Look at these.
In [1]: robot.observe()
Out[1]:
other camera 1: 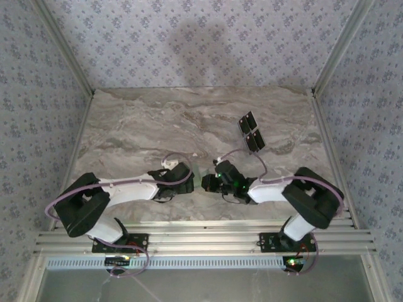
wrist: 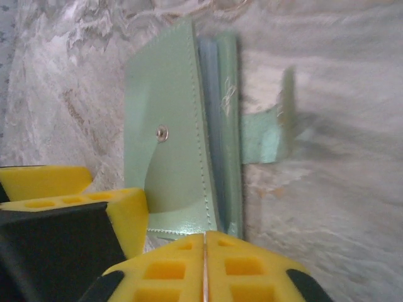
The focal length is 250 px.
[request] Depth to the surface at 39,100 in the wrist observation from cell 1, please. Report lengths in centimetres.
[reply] That's 33.0 centimeters.
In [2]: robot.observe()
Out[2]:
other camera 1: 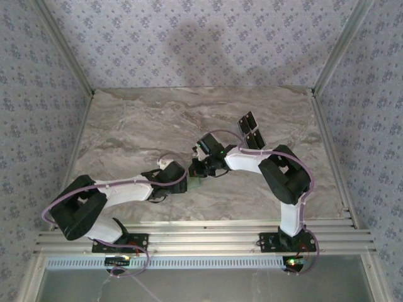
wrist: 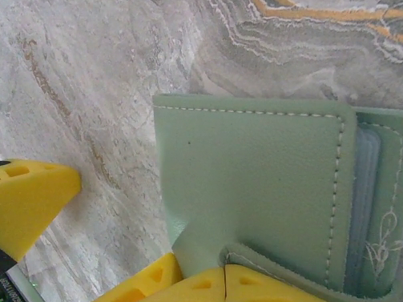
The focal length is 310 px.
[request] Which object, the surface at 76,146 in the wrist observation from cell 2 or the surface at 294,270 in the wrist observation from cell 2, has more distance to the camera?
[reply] The surface at 76,146 in the wrist observation from cell 2 is further.
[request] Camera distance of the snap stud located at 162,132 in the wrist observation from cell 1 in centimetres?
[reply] The camera is 12.0 centimeters from the snap stud located at 162,132 in the wrist observation from cell 1.
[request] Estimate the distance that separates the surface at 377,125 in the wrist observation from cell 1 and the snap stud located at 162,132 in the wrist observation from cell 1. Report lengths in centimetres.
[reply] Roughly 8.6 centimeters.
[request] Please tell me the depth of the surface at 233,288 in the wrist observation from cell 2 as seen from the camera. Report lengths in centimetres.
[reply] Estimated at 7.4 centimeters.
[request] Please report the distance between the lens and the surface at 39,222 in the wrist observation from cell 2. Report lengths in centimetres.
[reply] The surface at 39,222 in the wrist observation from cell 2 sits about 18.3 centimeters away.
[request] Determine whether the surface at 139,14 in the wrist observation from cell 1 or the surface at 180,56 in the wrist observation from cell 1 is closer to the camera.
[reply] That's the surface at 180,56 in the wrist observation from cell 1.
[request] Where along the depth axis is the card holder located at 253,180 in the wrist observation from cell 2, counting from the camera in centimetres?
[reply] About 8.7 centimeters.
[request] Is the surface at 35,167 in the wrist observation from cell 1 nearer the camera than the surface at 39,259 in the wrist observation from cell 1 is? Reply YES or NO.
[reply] NO
